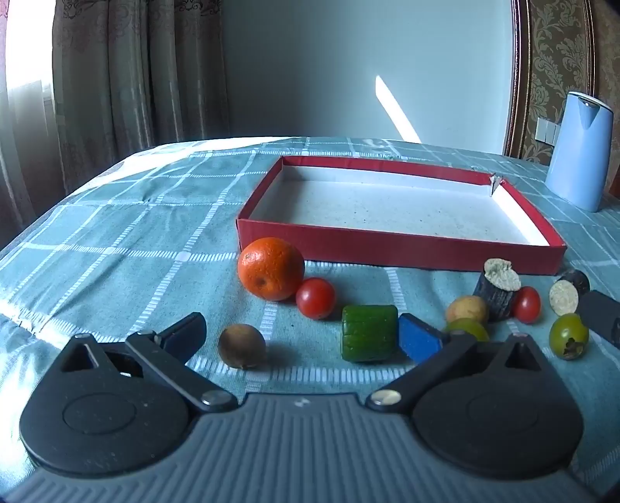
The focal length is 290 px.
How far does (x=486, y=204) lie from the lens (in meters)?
0.33

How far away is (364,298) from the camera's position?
0.20 metres

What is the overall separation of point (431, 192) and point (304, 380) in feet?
1.02

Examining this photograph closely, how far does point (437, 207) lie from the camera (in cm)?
32.1

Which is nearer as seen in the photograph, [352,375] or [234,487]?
[234,487]

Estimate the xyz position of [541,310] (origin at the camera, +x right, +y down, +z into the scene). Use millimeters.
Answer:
(199, 55, 174)

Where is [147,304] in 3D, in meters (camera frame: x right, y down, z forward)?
(-0.114, 0.044, 0.190)

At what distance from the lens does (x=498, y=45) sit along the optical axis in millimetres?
706

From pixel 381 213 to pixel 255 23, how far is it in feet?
3.91

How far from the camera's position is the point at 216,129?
122.6 centimetres

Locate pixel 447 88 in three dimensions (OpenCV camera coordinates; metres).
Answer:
(0.561, -0.606, 0.890)

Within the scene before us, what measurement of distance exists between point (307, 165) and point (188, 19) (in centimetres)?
104.7

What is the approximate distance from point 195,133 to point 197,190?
918mm

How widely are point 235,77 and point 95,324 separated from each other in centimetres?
128.1

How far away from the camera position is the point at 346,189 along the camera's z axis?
1.170 ft

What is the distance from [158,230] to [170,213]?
0.04m

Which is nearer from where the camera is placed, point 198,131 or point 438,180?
point 438,180

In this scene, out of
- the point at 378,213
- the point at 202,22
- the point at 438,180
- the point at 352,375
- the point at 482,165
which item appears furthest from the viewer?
the point at 202,22

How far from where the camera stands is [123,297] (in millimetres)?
193

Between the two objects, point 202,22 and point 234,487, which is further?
point 202,22

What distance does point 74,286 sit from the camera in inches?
7.78

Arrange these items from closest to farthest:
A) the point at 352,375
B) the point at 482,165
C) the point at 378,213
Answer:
the point at 352,375 < the point at 378,213 < the point at 482,165

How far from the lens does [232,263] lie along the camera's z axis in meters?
0.23
